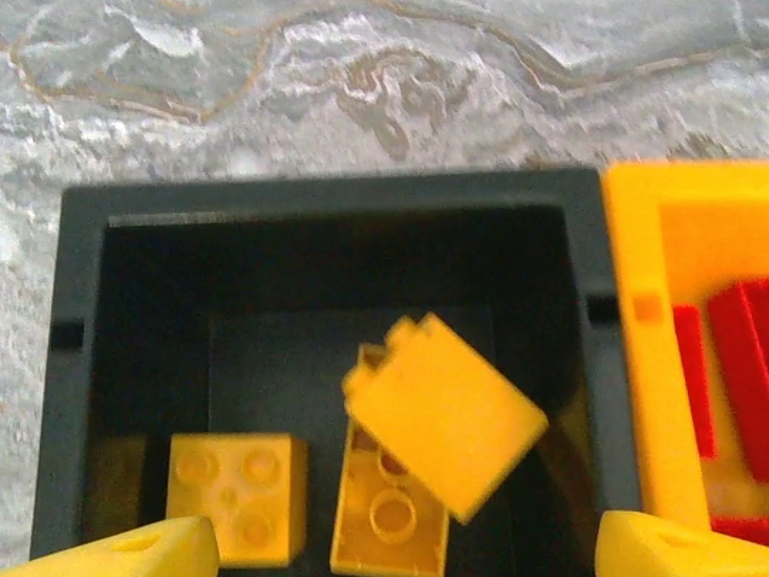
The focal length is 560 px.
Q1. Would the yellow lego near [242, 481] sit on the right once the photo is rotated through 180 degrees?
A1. yes

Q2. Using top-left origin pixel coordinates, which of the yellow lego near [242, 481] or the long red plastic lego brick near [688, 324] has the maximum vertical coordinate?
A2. the yellow lego

